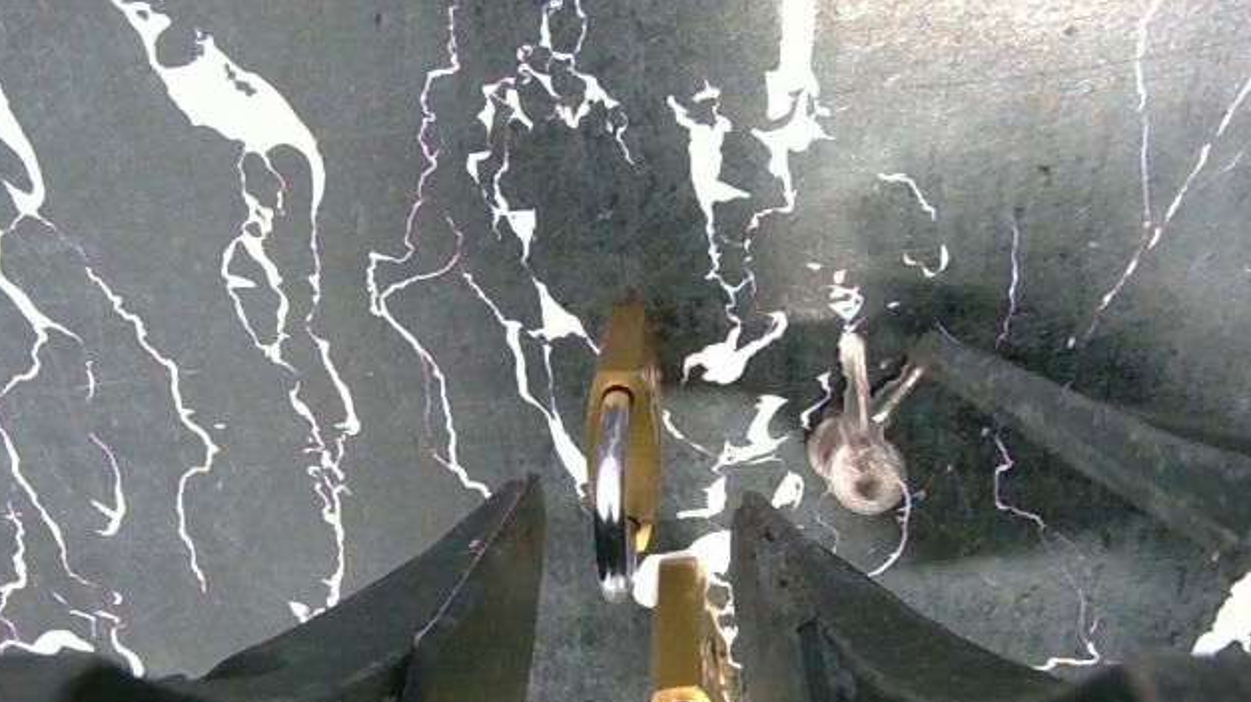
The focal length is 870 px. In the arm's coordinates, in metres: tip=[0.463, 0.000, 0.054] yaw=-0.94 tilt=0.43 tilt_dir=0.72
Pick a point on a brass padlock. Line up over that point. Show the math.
Brass padlock: pixel (621, 425)
Where the gripper would land: (631, 491)
Gap right in the image: about -0.001 m
Gap up in the image: about 0.016 m
Image right, in the arm's axes = (cos(yaw), sin(yaw)) = (cos(-0.94), sin(-0.94)) = (0.590, -0.808)
Image up, in the arm's axes = (-sin(yaw), cos(yaw)) = (0.808, 0.590)
Move = gap right * image right + gap up * image up = -0.001 * (0.590, -0.808) + 0.016 * (0.808, 0.590) = (0.012, 0.010) m
Target = tip + move = (0.463, 0.000) + (0.012, 0.010) = (0.475, 0.010) m
Length of the move = sqrt(0.012^2 + 0.010^2) = 0.016 m
Lined up before moving (within 0.02 m)? 0.016 < 0.02, so yes
